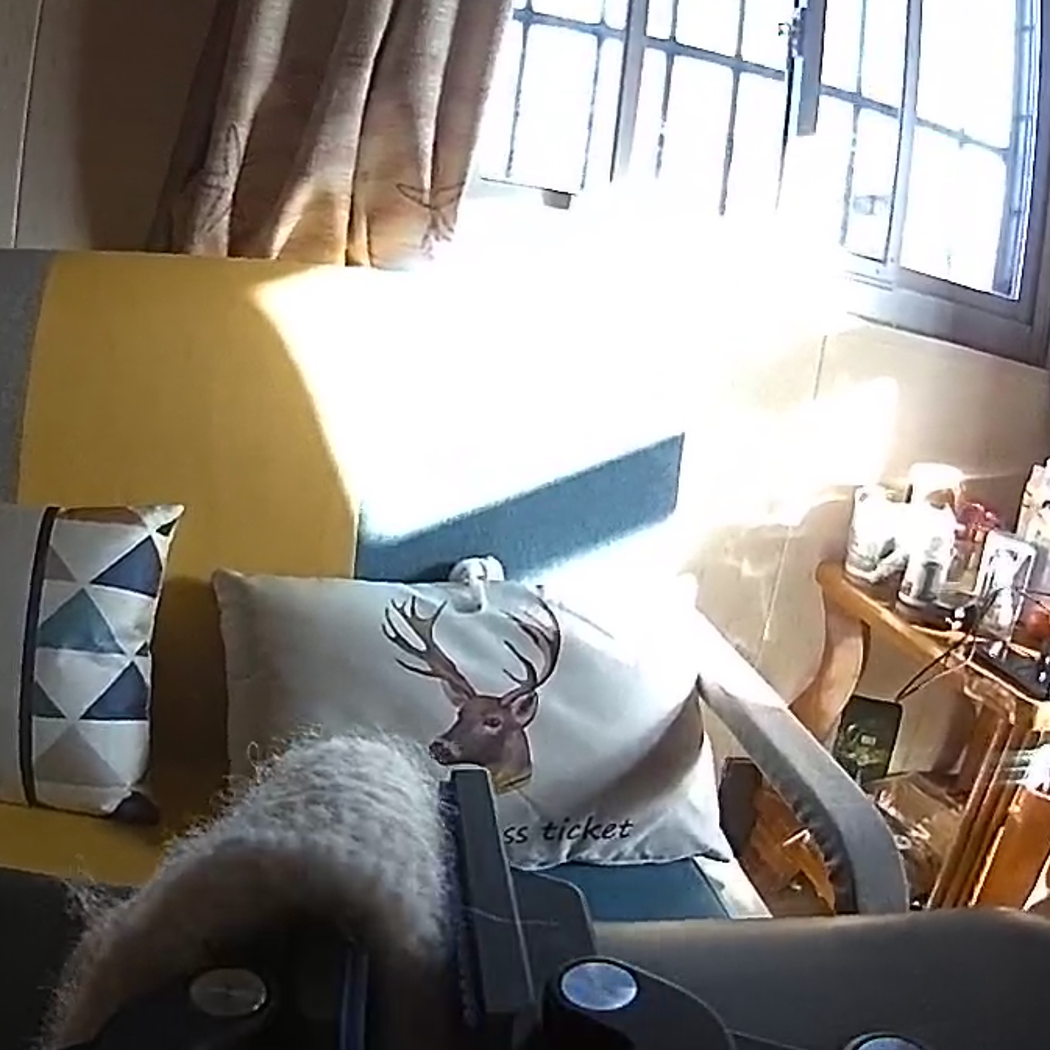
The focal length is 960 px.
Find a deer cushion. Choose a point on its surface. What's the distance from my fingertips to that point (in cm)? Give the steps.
Where the fingertips would meet: pixel (401, 815), depth ≈ 12.9 cm
Deer cushion: pixel (587, 734), depth ≈ 93.4 cm
Ahead = object depth - fingertip depth = 93.4 - 12.9 = 80.5 cm
Right of the fingertips ≈ 19.3 cm
Down from the fingertips ≈ 14.6 cm
Total distance = √(ahead² + right² + down²) = √(80.5² + 19.3² + 14.6²) = 84.1 cm
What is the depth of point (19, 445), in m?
1.005
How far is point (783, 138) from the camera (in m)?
1.390
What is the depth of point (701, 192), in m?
1.407
